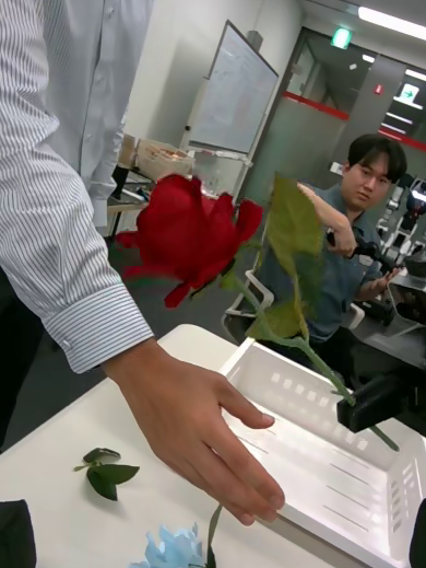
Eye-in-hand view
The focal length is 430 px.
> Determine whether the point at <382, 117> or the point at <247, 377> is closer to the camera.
Going with the point at <247, 377>.
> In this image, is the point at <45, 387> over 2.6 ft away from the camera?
yes
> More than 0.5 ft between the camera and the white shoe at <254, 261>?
There isn't a white shoe in this view.
